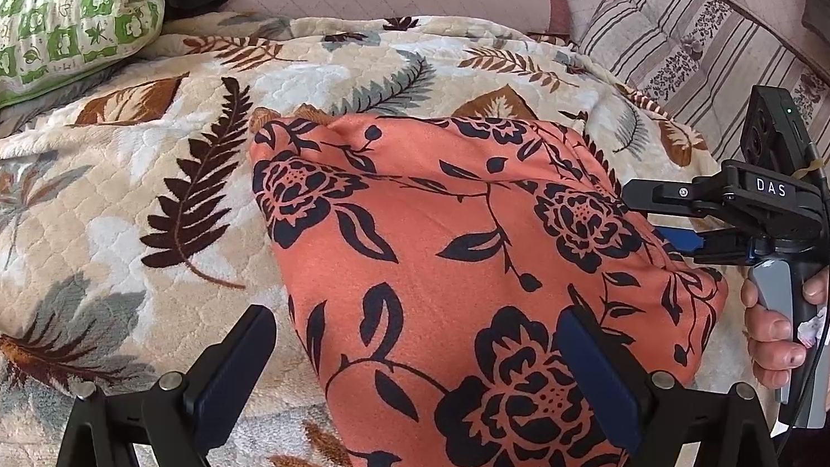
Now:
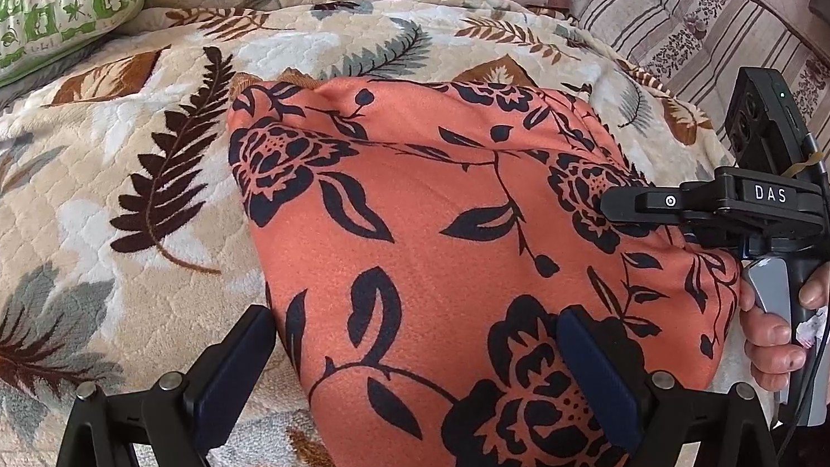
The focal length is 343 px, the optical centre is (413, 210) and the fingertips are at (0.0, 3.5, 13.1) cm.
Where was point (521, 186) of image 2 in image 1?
[509, 215]
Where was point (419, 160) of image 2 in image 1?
[420, 192]
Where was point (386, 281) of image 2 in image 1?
[392, 294]
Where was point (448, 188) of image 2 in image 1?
[445, 217]
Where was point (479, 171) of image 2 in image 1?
[473, 202]
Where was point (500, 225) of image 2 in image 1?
[488, 248]
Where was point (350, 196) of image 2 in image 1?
[362, 224]
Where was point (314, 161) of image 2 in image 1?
[330, 193]
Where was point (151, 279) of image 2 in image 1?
[181, 292]
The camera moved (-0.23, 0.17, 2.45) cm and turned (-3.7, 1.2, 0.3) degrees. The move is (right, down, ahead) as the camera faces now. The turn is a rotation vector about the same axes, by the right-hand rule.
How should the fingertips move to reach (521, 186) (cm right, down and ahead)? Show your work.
In image 1: (509, 215)
Lens distortion: small
Without the rotation = (509, 215) rotated by (3.7, -1.2, -0.3) degrees = (501, 192)
Parallax in x = 501 − 521 = -20 px
Pixels from centre = 501 − 413 = 88 px
Depth = (focal length × move right − pixels from centre × move ahead) / parallax = (343 × (-0.23) − 88 × 2.45) / (-20) = (-78.89 − 215.6) / (-20) = -294.49 / (-20) = 14.7 cm
Right of the camera ≈ 4.8 cm
Down from the camera ≈ -1.1 cm
From the fingertips = (right, down, depth) − fingertips = (4.8, -1.1, 14.7) − (0.0, 3.5, 13.1) = (4.8, -4.6, 1.6) cm
Would the fingertips close on that exact spot? no
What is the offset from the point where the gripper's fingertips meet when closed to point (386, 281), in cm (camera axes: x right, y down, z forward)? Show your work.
In image 1: (392, 294)
Lens distortion: too large to triangulate
Estimated depth ≈ 10.0 cm
Right of the camera = (x − centre x) × depth / focal length = (386 − 413) × 10.0 / 343 = -0.8 cm
Down from the camera = (y − centre y) × depth / focal length = (281 − 210) × 10.0 / 343 = 2.1 cm
From the fingertips = (right, down, depth) − fingertips = (-0.8, 2.1, 10.0) − (0.0, 3.5, 13.1) = (-0.8, -1.4, -3.1) cm
Would the fingertips close on that exact spot? no
